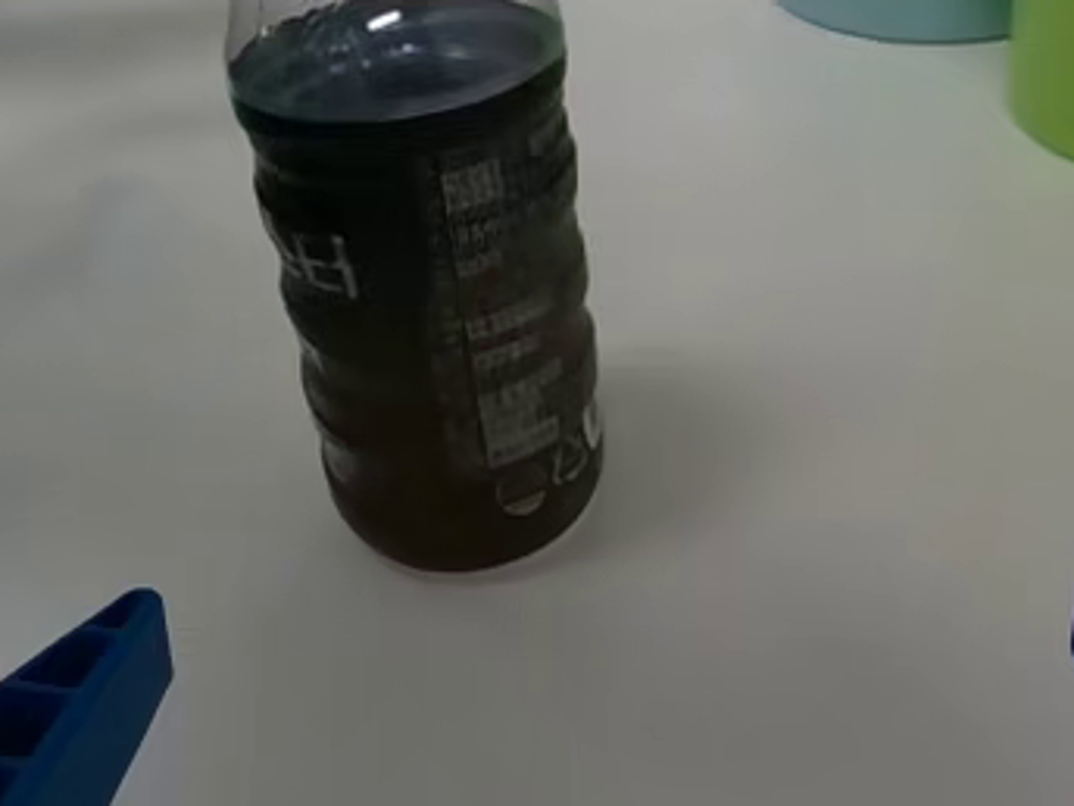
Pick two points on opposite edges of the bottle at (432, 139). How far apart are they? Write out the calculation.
Real size ≈ 6.1 cm
Edge pixels: (257, 169), (562, 118)
Size in the image = √((562 - 257)² + (169 - 118)²) = 309 px
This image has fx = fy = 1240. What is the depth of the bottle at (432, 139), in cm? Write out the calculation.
Depth = focal length · real size / size in the image = 1240 · 6.1 / 309 = 24.5 cm
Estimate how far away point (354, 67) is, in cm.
22.3
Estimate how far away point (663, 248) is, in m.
0.408
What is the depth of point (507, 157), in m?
0.237
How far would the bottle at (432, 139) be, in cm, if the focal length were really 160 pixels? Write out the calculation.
Depth = focal length · real size / size in the image = 160 · 6.1 / 309 = 3.2 cm
